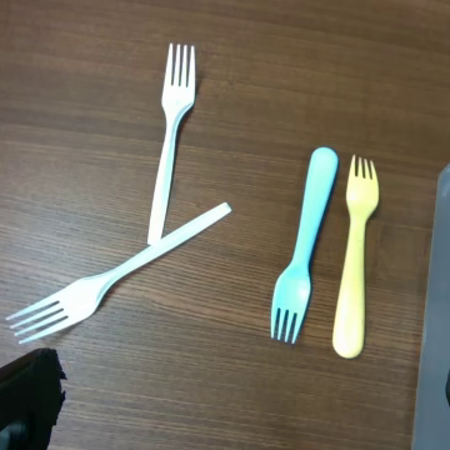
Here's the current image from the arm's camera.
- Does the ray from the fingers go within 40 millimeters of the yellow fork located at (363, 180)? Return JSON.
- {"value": false}
